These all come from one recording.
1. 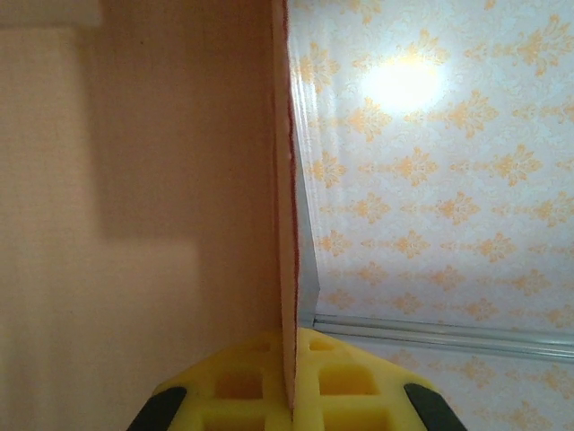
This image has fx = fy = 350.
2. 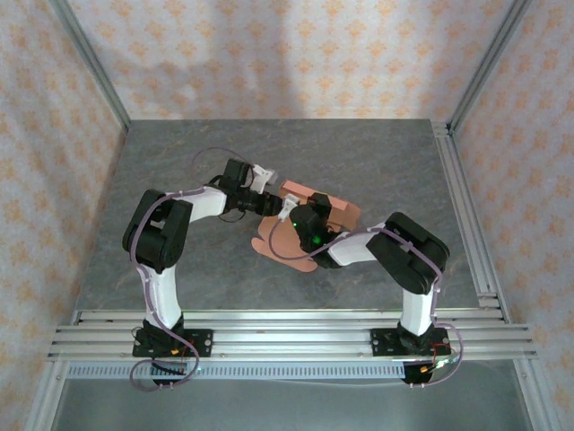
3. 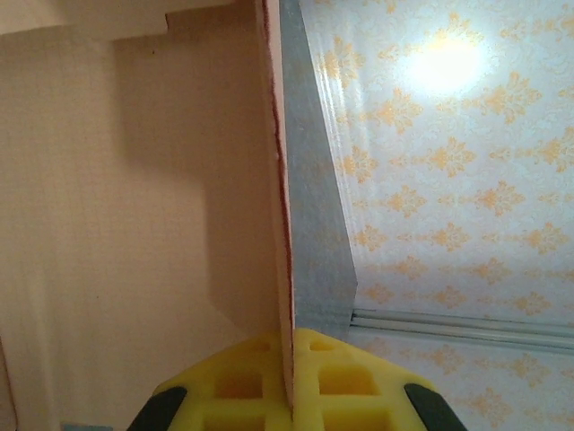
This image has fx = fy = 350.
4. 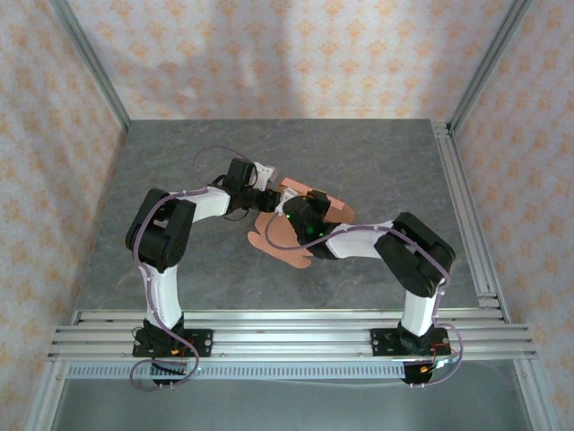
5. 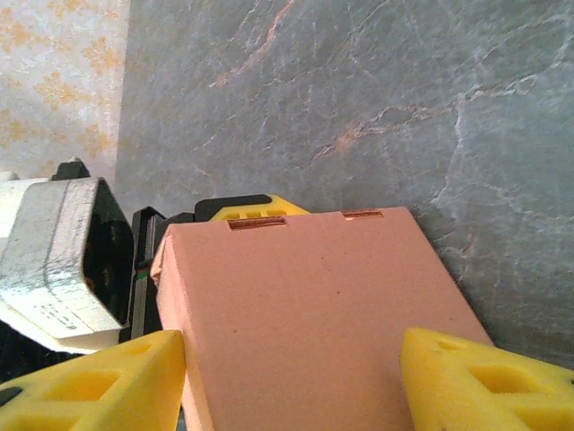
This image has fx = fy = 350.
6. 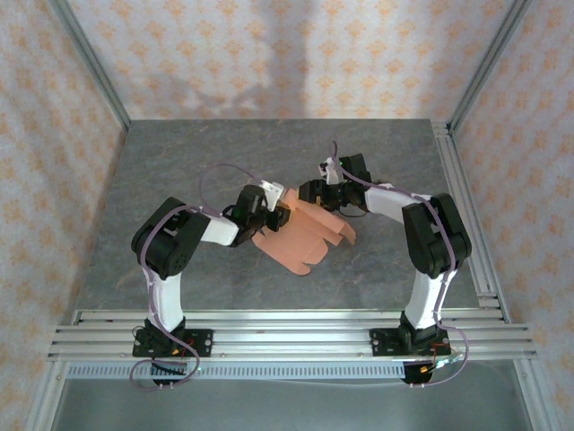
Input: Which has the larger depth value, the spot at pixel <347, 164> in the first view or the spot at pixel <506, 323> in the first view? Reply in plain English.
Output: The more distant is the spot at pixel <506, 323> in the first view.
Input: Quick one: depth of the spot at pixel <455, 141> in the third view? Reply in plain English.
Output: Roughly 446 millimeters.
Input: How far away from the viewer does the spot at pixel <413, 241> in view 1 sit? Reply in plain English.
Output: Looks like 559 millimeters.
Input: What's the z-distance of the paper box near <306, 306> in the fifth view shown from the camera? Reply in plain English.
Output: Looks like 104 millimeters.
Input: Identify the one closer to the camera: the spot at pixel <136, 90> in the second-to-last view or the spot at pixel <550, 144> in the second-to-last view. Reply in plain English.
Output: the spot at pixel <550, 144> in the second-to-last view
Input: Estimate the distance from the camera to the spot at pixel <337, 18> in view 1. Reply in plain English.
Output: The depth is 394 millimeters.
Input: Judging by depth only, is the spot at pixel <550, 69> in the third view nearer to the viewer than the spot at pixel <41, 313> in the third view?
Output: no
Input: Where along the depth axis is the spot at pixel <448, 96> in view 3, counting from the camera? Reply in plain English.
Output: Somewhere near 414 millimeters.
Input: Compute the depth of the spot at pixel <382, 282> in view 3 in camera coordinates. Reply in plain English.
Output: It's roughly 646 millimeters from the lens.
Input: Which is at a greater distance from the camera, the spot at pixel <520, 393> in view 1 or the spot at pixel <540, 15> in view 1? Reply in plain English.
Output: The spot at pixel <520, 393> in view 1 is the more distant one.
